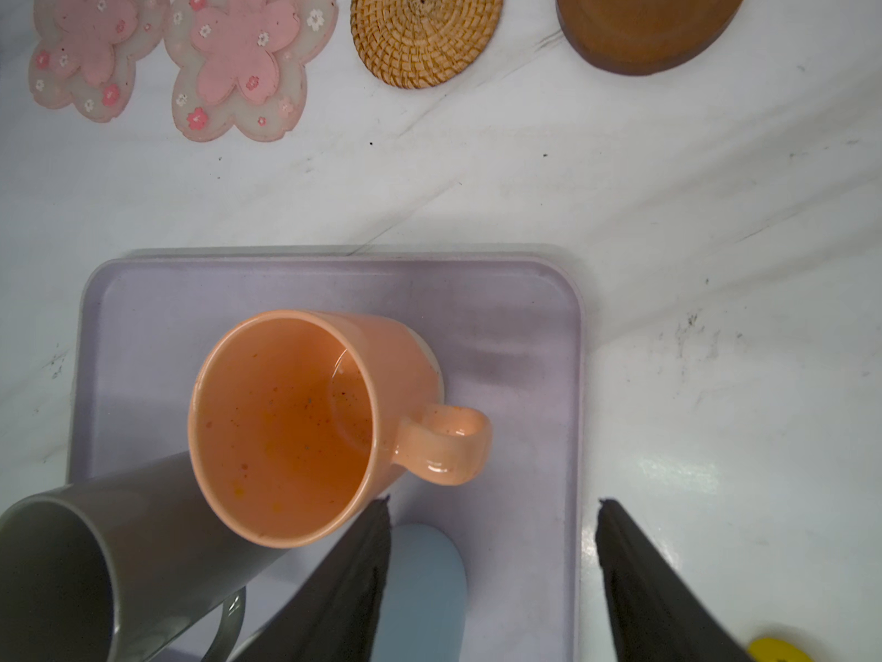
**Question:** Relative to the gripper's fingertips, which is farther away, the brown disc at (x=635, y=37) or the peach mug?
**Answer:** the brown disc

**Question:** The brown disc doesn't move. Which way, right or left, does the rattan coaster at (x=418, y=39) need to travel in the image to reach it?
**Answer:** right

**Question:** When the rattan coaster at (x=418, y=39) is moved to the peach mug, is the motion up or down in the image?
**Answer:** down

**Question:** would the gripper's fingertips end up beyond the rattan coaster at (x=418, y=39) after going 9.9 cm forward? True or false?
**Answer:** false

